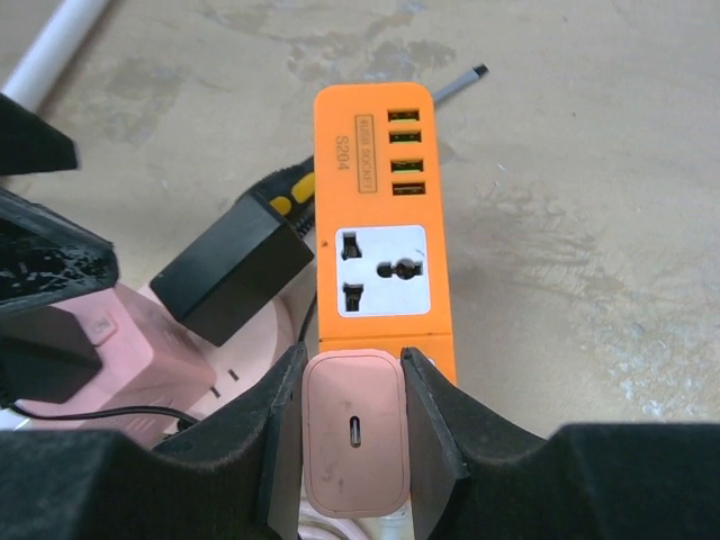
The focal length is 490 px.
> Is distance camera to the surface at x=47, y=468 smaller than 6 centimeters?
yes
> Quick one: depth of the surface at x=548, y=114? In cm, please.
31.3 centimeters
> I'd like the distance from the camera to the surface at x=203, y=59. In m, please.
0.396 meters
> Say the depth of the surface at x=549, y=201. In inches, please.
11.4 inches
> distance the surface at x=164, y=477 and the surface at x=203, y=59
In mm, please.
415 millimeters
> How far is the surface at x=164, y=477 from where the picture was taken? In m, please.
0.043 meters
